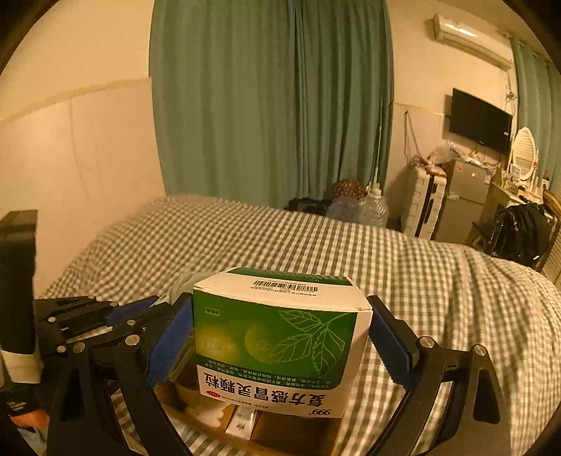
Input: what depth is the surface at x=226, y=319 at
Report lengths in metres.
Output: 0.09 metres
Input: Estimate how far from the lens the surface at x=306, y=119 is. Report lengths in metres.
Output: 1.89 metres
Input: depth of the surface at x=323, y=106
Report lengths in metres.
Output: 1.78 metres
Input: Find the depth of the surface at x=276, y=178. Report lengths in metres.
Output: 1.78 metres
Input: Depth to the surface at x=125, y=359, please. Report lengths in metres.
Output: 0.05 metres
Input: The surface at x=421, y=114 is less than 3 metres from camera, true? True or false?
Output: true
